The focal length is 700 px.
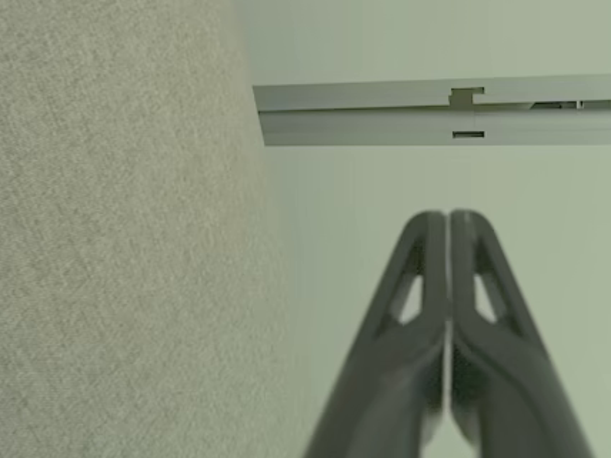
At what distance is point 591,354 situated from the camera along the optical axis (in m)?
0.870

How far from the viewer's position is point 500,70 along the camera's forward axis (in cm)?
68.4

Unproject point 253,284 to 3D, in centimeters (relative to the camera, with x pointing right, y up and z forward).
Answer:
(-2.8, -3.2, 42.6)

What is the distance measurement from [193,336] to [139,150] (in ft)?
0.321

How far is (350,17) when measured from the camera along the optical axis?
27.03 inches

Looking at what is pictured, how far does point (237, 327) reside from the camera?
0.403m

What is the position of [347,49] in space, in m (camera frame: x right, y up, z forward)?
(0.045, 0.186, 0.707)

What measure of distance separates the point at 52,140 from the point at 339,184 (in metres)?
0.569

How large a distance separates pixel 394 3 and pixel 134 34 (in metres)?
0.425

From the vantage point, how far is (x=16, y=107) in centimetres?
23.4

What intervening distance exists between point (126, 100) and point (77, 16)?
0.041 meters

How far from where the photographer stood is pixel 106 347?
0.279m

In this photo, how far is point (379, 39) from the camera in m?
0.694

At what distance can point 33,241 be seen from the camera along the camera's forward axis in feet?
0.795

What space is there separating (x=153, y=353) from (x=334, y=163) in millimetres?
505

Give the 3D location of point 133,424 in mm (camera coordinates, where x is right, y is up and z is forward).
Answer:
(-67, -78, 298)

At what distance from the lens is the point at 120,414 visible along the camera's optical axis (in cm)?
28.8
